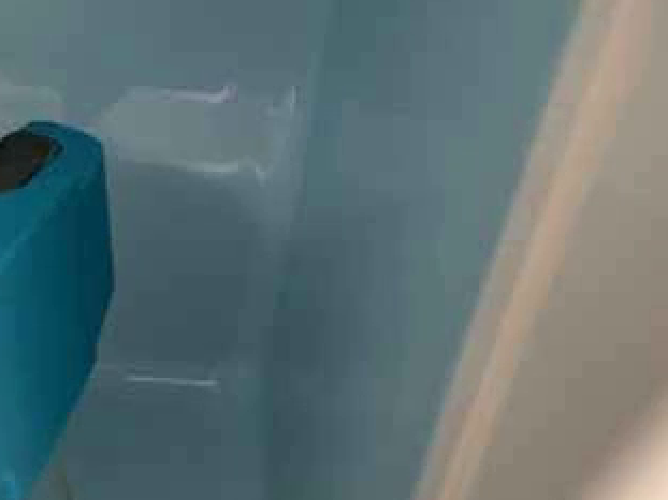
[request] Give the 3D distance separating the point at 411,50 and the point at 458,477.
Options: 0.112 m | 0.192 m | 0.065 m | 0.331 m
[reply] 0.065 m
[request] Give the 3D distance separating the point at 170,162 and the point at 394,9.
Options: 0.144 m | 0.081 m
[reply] 0.081 m
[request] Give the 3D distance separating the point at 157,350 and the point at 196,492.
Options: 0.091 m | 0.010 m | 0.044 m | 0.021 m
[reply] 0.044 m
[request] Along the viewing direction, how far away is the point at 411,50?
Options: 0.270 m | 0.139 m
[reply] 0.139 m
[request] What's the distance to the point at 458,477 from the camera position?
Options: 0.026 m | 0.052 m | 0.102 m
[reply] 0.102 m
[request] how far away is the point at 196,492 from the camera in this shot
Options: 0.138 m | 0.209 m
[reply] 0.209 m
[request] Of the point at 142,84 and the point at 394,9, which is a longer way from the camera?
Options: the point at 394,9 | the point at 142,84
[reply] the point at 142,84
